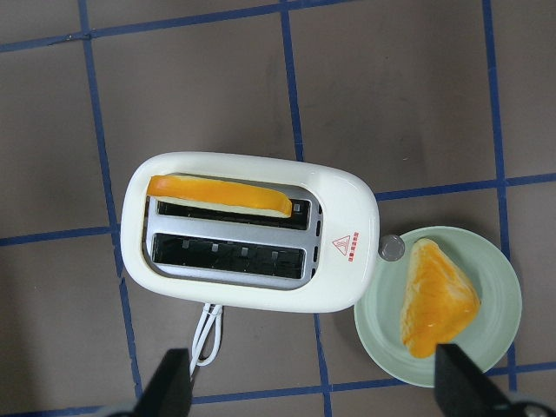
Query: Before grasping the grey knob at (391, 248), what lateral and vertical alignment move is needed? A rough figure will do.
Result: Right by 87 mm / up by 4 mm.
Query: how far do I still have to push forward to be even with the grey knob at (391, 248)
A rough figure will do.
Result: 199 mm.
